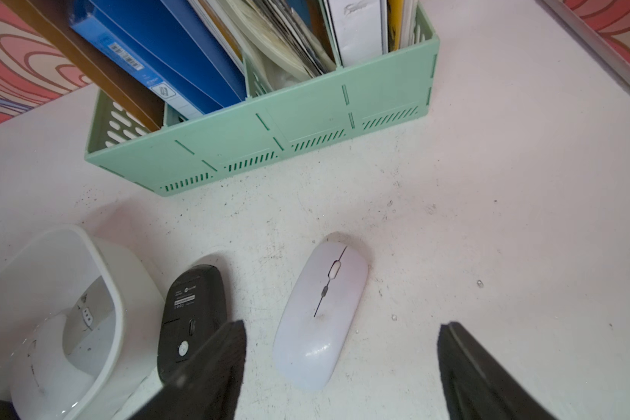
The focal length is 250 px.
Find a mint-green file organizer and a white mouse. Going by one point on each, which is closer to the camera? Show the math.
Mint-green file organizer: pixel (357, 100), depth ≈ 24.1 cm
White mouse: pixel (325, 297), depth ≈ 21.4 cm
Compare the depths: 21.4 < 24.1
Closer: white mouse
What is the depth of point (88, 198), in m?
0.336
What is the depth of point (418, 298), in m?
0.224
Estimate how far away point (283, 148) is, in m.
0.280
